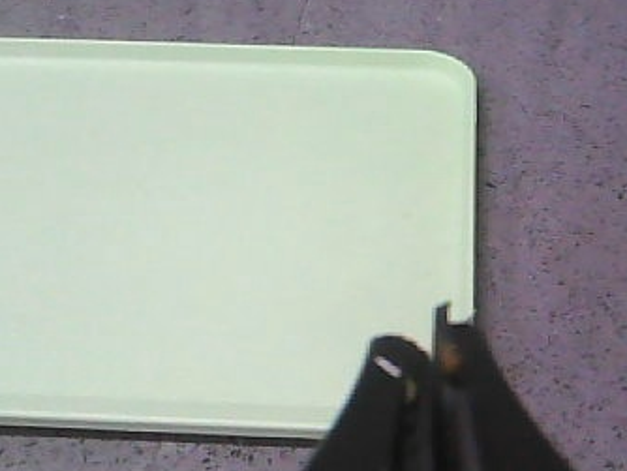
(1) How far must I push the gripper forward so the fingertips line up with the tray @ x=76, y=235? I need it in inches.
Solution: 11.2
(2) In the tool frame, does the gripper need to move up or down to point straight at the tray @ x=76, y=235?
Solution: down
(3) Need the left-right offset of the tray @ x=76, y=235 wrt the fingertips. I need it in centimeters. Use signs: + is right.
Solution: -15.8
